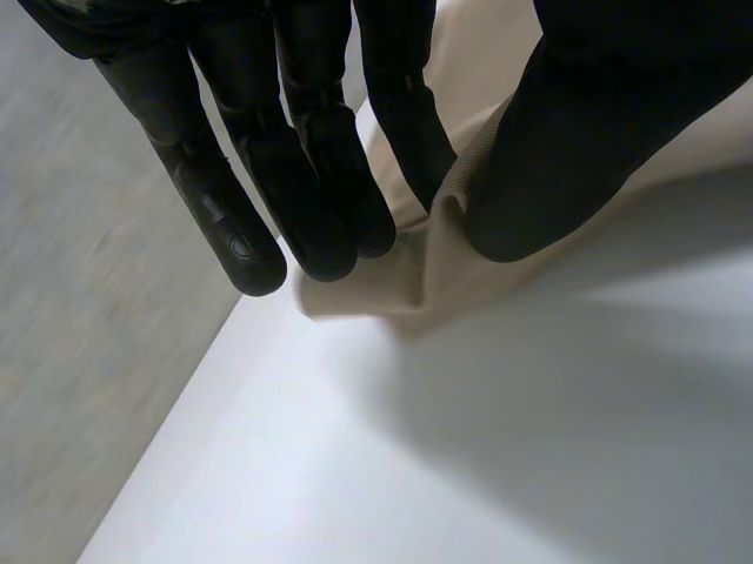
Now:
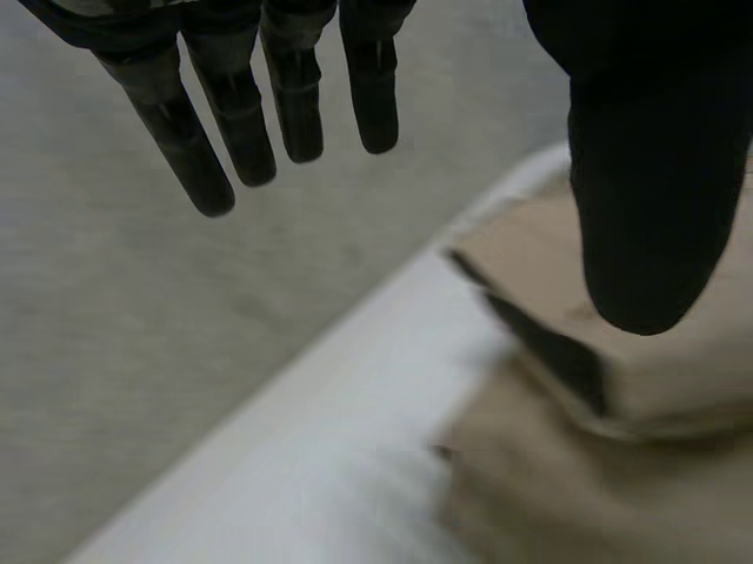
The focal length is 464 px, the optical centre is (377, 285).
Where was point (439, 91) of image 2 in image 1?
out of view
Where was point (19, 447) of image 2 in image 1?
[1, 397]
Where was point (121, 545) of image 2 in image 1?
[169, 470]
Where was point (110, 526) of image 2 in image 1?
[147, 459]
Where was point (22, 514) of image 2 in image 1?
[37, 471]
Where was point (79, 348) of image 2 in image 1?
[33, 263]
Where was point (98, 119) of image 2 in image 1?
out of view
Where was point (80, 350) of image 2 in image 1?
[36, 265]
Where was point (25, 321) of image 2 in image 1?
out of view
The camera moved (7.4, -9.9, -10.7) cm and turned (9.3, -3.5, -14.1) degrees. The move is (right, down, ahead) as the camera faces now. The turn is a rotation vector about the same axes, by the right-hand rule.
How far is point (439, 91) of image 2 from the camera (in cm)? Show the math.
Same point in image 1: out of view, so can't triangulate
Estimated depth ~ 78.4 cm
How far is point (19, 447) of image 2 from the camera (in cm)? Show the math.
Same point in image 1: (1, 397)
Lens distortion: small
With the camera's turn undone = (1, 397) rotated by (-9.3, 3.5, 14.1) degrees = (9, 379)
Shift in y = 379 - 447 = -68 px
Pixels from centre = 379 - 285 = 94 px
Depth = (focal length * move down - pixels from centre * move ahead) / shift = (464 * (-9.9) - 94 * (-10.7)) / (-68) = (-4593.6 - (-1005.8)) / (-68) = -3587.8 / (-68) = 52.8 cm
